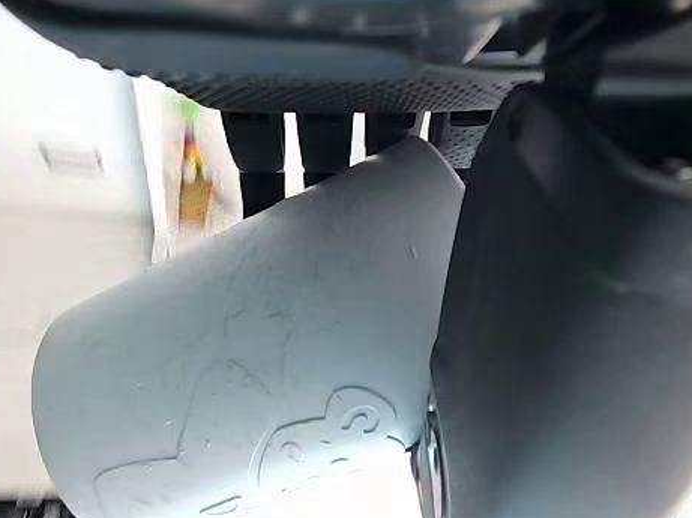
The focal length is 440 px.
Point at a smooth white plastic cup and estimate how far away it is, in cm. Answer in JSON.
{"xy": [261, 364], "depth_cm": 8.1}
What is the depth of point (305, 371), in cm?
7.9
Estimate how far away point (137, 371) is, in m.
0.085
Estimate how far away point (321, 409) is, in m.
0.078
